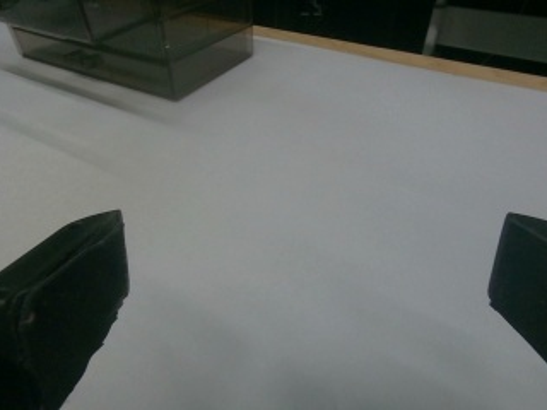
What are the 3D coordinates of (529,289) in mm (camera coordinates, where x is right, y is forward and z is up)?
(53, 77, -18)

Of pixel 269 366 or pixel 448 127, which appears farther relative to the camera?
pixel 448 127

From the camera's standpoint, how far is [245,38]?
0.390 meters

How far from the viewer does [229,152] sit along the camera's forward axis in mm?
276

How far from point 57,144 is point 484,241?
30.4 centimetres

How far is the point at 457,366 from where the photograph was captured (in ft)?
0.520

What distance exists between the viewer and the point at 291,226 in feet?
0.723

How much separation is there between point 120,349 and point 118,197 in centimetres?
10.7

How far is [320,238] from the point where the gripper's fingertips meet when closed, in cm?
10.4

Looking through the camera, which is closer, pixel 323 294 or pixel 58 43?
pixel 323 294

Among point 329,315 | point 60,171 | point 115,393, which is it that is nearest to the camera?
point 115,393

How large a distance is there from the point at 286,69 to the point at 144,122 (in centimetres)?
16.3

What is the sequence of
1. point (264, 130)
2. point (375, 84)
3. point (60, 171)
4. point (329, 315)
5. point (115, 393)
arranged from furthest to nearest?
point (375, 84), point (264, 130), point (60, 171), point (329, 315), point (115, 393)

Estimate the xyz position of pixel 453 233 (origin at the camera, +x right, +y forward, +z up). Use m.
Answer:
(0.105, 0.216, -0.016)

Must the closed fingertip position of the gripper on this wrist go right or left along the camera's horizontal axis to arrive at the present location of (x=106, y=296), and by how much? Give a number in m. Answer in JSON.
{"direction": "left", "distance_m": 0.042}

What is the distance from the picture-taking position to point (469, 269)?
19.7 centimetres

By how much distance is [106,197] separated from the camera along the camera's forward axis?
0.238m

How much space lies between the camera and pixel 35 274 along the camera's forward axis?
60mm

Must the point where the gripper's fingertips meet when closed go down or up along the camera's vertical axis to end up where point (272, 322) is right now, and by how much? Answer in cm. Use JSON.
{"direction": "down", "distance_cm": 4.8}

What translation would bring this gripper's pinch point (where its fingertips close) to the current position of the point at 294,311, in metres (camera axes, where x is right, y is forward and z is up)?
(0.003, 0.065, -0.045)

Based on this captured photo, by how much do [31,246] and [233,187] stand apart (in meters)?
0.122

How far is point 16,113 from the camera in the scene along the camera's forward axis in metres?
0.320

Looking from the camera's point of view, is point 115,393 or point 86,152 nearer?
point 115,393

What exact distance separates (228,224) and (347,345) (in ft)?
0.316

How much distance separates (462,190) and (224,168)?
0.160 meters

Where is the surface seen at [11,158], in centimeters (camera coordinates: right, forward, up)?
(-19.4, 27.1, 3.5)

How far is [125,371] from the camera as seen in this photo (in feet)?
0.511
